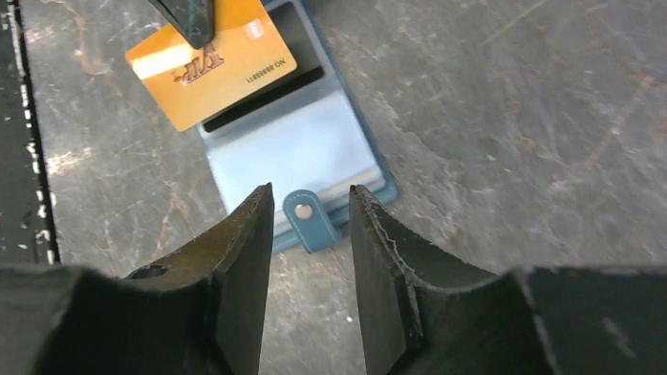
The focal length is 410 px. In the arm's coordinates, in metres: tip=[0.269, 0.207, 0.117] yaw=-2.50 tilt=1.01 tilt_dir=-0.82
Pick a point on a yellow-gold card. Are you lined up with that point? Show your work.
Yellow-gold card: pixel (197, 80)
Where the gripper would land if lowered straight down: (341, 192)
Error right in the picture ≈ -0.075 m
Error up in the picture ≈ 0.061 m
Picture right, in the arm's axes = (cos(yaw), sin(yaw)) = (cos(-2.50), sin(-2.50)) = (-0.801, -0.598)
Picture up, in the arm's axes = (-sin(yaw), cos(yaw)) = (0.598, -0.801)
Move = error right × picture right + error up × picture up = -0.075 × (-0.801, -0.598) + 0.061 × (0.598, -0.801) = (0.097, -0.004) m
Target = tip + move = (0.269, 0.207) + (0.097, -0.004) = (0.366, 0.203) m
Length of the move = √(0.097² + (-0.004)²) = 0.097 m
Lined up (within 0.02 m)? 0.097 ≥ 0.02, so no
